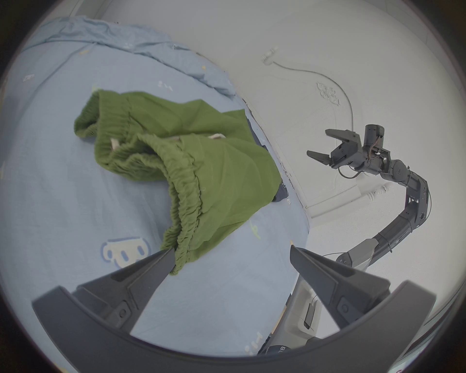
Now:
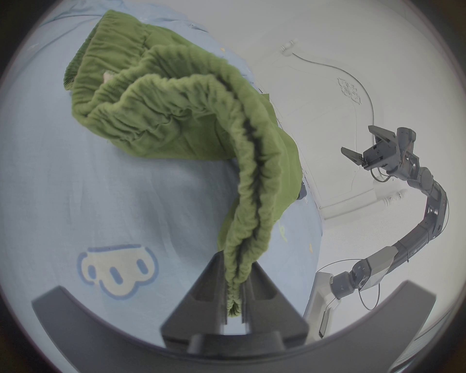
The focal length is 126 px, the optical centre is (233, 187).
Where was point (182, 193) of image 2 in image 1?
[165, 204]
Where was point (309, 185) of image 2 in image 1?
[294, 186]
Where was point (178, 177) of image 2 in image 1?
[162, 193]
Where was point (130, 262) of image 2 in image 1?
[133, 247]
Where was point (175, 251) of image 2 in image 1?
[161, 241]
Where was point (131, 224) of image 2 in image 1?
[134, 224]
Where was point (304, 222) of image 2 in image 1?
[283, 222]
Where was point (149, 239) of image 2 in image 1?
[145, 233]
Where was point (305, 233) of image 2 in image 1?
[284, 231]
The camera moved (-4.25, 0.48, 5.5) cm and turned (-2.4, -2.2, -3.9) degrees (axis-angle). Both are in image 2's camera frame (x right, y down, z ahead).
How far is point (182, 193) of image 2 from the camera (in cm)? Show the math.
In image 1: (165, 204)
Lens distortion: too large to triangulate
Depth by eye ≈ 11.4 cm
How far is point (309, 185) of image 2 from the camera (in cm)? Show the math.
In image 1: (294, 186)
Lens distortion: too large to triangulate
Depth by eye ≈ 73.8 cm
